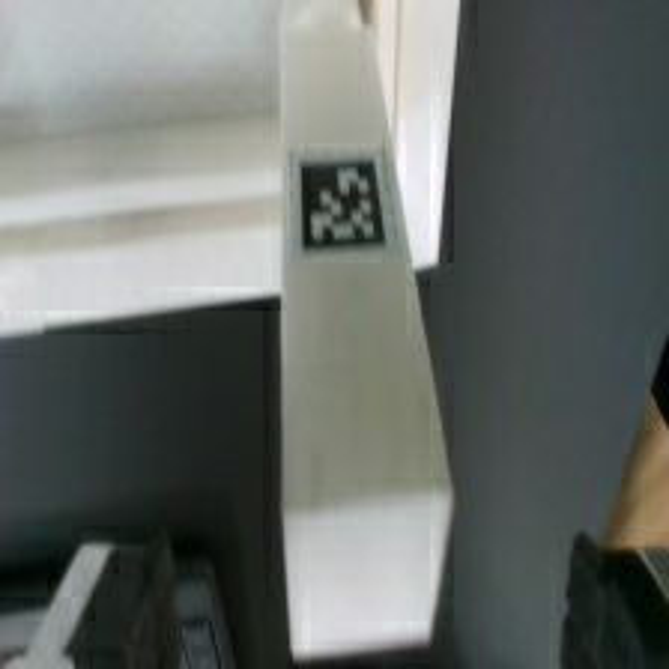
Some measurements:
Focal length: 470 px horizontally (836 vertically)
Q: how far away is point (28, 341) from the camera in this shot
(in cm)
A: 23.9 centimeters
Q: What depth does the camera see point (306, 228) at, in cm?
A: 11.6 centimeters
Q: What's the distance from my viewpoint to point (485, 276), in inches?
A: 9.8 inches
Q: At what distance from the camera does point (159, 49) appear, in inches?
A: 7.4 inches
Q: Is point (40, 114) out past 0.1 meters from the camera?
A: yes
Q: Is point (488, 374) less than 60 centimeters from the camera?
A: yes
